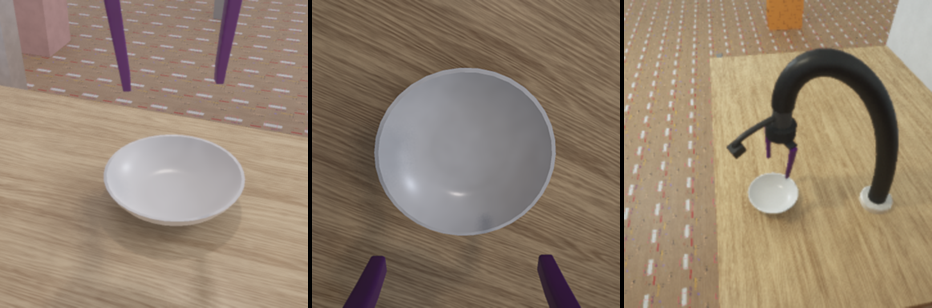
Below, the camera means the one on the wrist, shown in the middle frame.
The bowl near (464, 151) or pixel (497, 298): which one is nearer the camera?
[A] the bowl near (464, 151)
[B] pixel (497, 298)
A
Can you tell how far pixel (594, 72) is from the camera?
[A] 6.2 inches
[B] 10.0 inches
B
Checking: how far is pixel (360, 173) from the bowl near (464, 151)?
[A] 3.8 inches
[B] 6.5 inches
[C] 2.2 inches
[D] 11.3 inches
A
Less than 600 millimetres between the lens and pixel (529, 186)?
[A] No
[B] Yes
B
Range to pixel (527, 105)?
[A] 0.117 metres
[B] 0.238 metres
B
